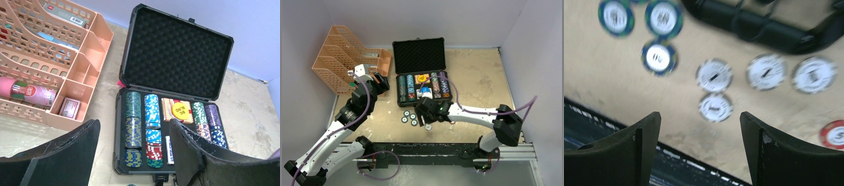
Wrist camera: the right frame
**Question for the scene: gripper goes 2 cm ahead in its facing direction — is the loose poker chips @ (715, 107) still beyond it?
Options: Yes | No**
Yes

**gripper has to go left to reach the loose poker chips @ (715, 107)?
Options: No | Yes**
No

